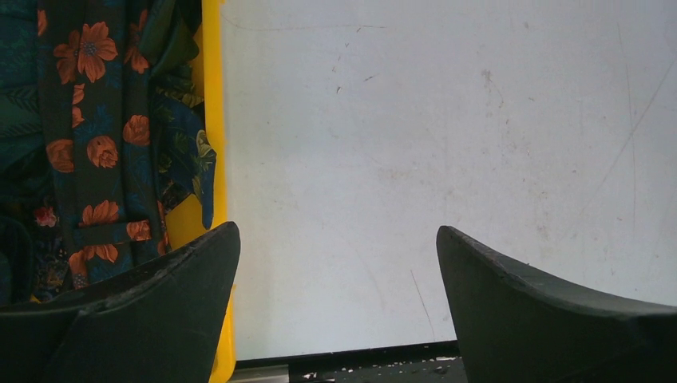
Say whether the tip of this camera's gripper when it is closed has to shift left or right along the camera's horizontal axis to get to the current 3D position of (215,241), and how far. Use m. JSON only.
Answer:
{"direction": "left", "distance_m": 0.043}

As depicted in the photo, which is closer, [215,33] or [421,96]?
[215,33]

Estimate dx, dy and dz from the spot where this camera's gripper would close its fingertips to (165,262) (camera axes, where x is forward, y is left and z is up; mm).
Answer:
(-50, 49, -3)

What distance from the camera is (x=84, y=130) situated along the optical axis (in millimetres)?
230

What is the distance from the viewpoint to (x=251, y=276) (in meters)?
0.310

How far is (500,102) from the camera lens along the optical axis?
0.349m

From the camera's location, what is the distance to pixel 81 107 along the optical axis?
0.231 metres

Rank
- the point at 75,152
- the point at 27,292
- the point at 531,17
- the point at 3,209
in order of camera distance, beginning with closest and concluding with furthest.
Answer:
the point at 75,152, the point at 3,209, the point at 27,292, the point at 531,17

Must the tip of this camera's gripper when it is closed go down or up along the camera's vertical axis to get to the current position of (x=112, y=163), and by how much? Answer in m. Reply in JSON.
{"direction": "up", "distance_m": 0.037}

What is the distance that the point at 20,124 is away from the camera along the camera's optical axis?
0.225 metres

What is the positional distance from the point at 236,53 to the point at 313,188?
0.140 meters

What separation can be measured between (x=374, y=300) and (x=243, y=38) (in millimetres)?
272

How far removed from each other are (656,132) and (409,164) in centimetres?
29.2

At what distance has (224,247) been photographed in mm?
132

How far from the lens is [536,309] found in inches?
2.90

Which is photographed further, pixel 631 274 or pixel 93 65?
pixel 631 274

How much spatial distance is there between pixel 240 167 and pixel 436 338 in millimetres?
251

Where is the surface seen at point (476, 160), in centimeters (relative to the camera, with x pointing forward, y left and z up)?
(34.5, -13.6, 3.2)

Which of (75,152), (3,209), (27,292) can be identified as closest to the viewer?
(75,152)

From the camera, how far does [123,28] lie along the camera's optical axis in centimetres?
23.7

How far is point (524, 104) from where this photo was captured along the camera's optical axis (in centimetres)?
35.3

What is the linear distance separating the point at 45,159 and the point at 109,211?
0.073 metres

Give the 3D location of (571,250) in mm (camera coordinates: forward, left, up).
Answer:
(361, -245, -62)

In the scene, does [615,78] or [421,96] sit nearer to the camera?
[421,96]

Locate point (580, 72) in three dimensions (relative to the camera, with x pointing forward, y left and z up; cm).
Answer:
(36.4, -25.6, 12.9)

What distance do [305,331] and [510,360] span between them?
0.260 meters

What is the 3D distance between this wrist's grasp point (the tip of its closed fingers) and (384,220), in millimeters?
186
